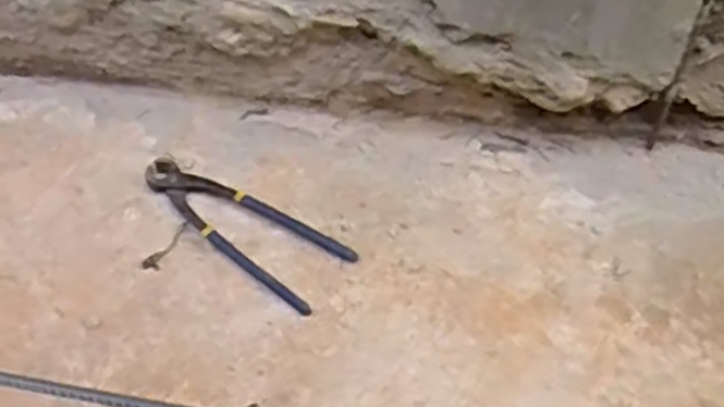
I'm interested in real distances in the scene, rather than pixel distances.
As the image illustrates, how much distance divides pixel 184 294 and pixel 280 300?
8.2cm

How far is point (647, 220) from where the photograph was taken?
2.451ft

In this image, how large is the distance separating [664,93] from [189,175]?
0.441 m

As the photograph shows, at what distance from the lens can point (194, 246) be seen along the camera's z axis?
0.744m

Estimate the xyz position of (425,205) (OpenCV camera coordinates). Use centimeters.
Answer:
(5.8, 0.1, 76.7)

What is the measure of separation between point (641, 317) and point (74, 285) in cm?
47.5

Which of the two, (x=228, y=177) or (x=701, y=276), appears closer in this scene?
(x=701, y=276)

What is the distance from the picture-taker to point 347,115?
0.842 metres

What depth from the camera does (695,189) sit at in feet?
2.537

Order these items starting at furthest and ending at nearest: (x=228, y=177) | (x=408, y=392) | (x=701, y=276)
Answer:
(x=228, y=177) → (x=701, y=276) → (x=408, y=392)

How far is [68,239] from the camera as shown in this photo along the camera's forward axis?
75.2cm

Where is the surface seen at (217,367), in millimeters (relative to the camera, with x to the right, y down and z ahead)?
(-114, 129, 668)

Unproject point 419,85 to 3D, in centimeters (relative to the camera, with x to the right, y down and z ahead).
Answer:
(5.5, -11.2, 79.3)

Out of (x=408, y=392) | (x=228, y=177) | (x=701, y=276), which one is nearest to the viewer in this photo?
(x=408, y=392)

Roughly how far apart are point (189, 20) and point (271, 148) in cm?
14.4

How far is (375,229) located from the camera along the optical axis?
29.46 inches

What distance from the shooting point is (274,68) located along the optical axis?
809mm

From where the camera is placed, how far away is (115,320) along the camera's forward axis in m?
0.698

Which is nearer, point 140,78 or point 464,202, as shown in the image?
point 464,202

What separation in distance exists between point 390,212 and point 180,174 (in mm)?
199

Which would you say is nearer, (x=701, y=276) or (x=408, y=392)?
(x=408, y=392)

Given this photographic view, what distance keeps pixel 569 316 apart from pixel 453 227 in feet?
0.421

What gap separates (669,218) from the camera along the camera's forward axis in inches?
29.50
